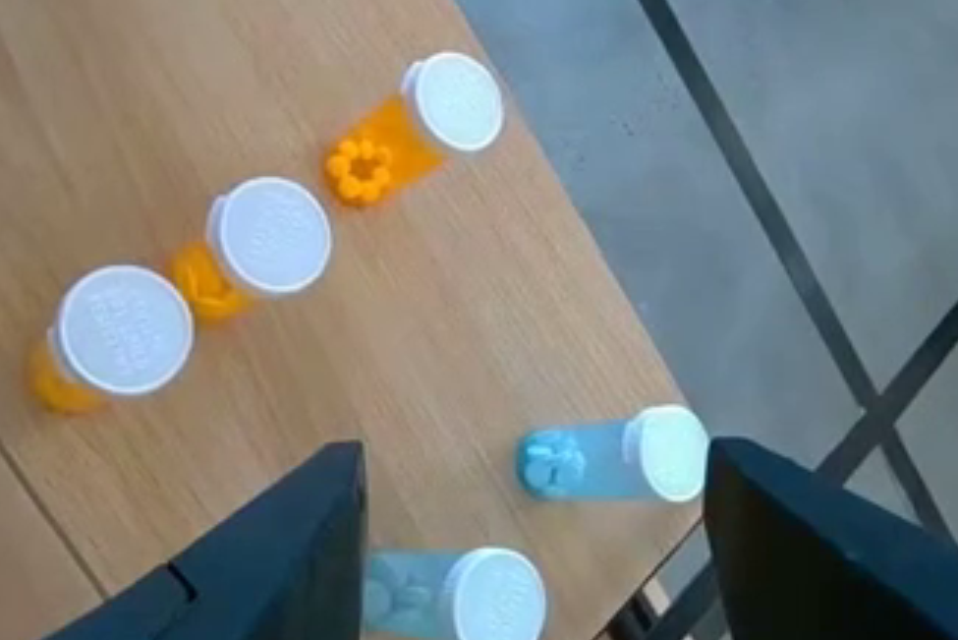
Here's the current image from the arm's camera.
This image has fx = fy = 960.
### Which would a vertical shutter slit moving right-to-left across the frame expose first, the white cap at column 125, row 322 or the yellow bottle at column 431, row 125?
the yellow bottle

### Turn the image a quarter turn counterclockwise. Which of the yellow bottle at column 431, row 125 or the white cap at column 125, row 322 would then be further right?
the white cap

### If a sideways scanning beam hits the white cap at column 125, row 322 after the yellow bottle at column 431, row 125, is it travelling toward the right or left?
left

